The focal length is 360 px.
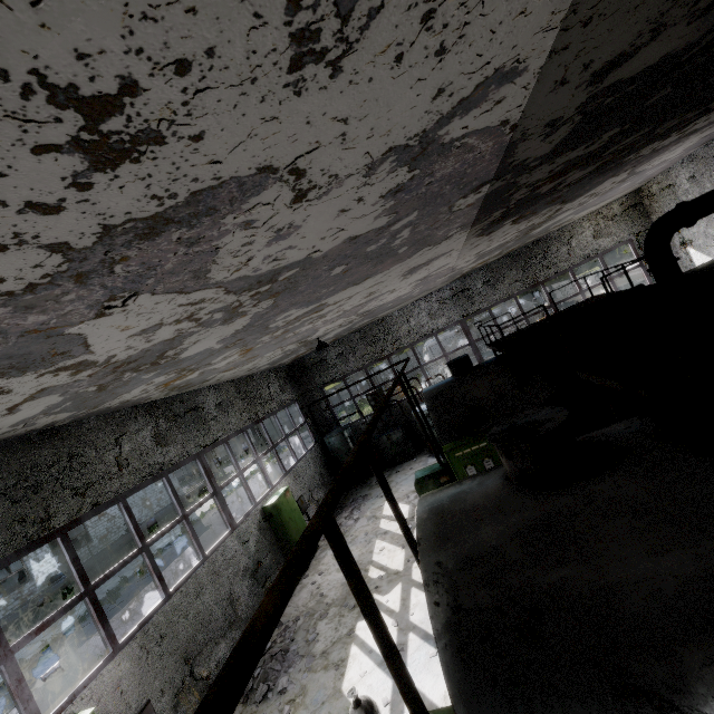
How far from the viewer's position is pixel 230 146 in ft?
6.85

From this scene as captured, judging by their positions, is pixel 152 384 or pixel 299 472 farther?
pixel 299 472

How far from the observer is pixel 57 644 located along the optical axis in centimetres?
1600

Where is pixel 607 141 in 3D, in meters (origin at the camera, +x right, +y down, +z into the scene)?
(4.07, -3.51, 5.80)

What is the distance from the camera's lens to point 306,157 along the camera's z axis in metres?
2.53

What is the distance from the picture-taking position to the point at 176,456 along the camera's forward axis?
9.54 meters

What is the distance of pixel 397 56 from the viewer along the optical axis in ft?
6.63

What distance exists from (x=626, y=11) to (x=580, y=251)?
15.9 m

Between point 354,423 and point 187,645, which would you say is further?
point 354,423

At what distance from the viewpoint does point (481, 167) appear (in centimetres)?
432

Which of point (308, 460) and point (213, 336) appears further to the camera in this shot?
point (308, 460)

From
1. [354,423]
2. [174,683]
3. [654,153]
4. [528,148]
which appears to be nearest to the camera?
[528,148]

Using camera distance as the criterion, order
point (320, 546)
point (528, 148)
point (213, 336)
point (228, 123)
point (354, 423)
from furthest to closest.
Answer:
1. point (354, 423)
2. point (320, 546)
3. point (213, 336)
4. point (528, 148)
5. point (228, 123)

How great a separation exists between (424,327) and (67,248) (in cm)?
1631

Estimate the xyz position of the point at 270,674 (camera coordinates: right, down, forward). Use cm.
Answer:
(-189, 692, 779)

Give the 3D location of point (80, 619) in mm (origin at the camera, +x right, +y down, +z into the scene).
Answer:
(-13342, 12695, 17250)

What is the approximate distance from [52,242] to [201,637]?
914 centimetres

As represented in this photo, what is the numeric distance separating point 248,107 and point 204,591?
395 inches

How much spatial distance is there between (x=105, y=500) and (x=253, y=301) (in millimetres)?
5655

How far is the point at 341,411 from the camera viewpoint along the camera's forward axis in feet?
167

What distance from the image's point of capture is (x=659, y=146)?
844 cm

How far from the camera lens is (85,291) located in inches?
113

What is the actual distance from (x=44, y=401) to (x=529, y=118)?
7129 millimetres
